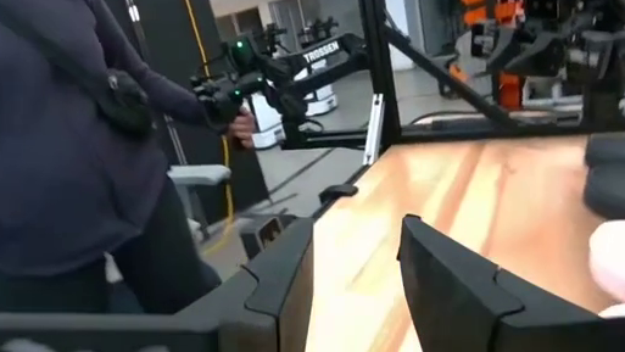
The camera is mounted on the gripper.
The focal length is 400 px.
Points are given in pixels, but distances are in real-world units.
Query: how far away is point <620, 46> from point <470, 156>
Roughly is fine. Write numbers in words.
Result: twenty-six centimetres
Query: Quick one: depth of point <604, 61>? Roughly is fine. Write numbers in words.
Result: forty-seven centimetres
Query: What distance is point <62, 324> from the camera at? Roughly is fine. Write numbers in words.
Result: four centimetres
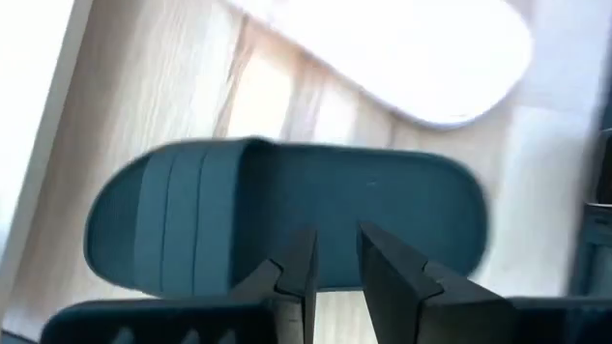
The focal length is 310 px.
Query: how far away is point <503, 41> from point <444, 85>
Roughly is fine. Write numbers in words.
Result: five centimetres
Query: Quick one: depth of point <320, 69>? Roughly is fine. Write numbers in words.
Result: twenty-one centimetres
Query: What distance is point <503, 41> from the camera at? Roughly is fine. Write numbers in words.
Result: nineteen centimetres
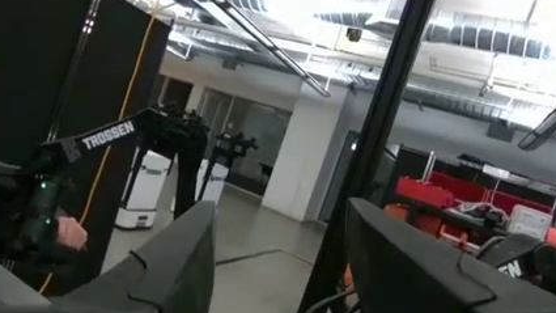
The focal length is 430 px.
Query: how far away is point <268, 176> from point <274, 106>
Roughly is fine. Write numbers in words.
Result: ninety-three centimetres
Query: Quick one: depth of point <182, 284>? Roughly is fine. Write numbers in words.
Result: seven centimetres
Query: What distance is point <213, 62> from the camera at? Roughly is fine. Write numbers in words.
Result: five hundred fifty-eight centimetres
